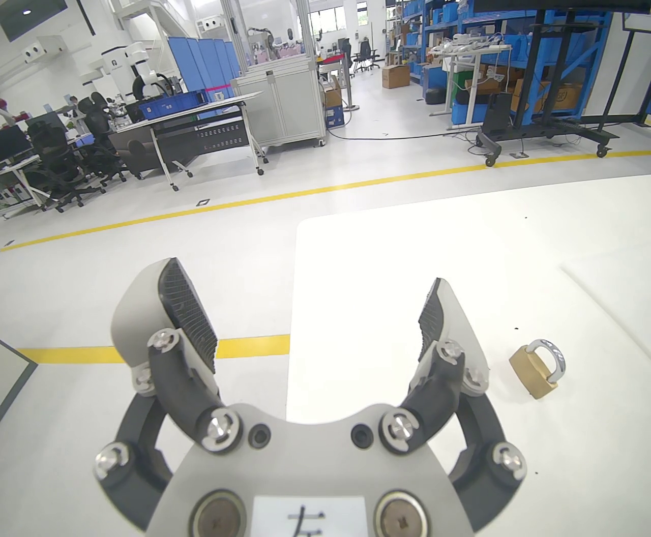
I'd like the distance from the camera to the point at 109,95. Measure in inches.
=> ~123in
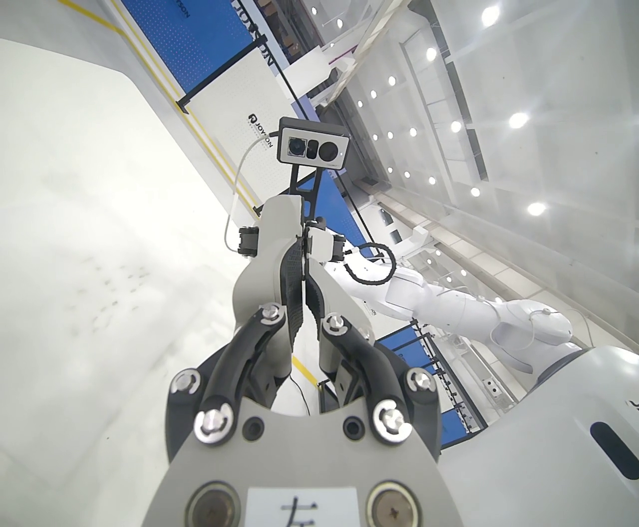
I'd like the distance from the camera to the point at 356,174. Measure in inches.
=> ~348in
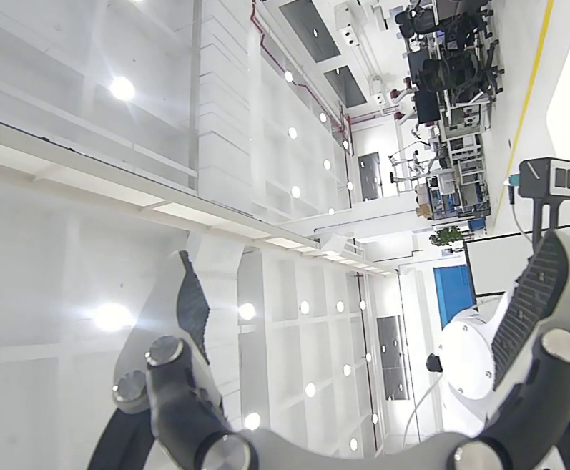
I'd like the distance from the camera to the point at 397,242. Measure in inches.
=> ~258in
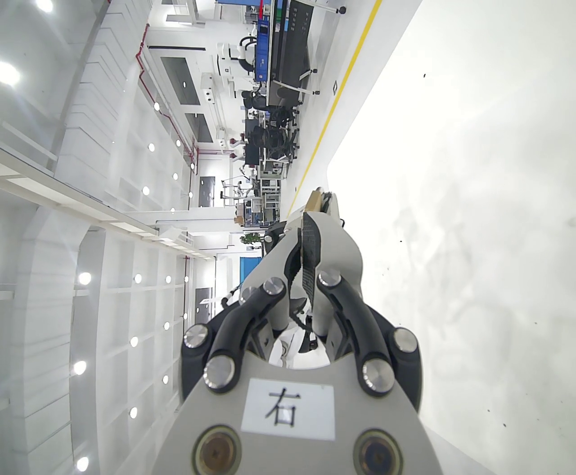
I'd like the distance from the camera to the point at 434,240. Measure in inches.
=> ~11in
